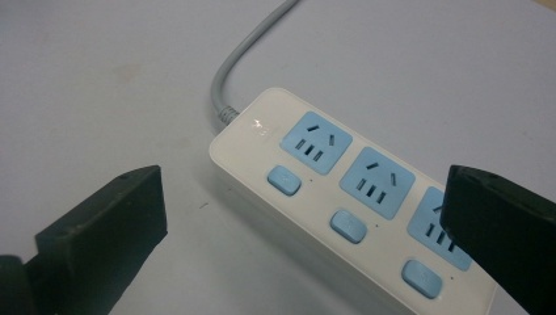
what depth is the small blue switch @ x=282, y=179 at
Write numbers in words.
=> sixteen centimetres
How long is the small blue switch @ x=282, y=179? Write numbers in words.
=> two centimetres
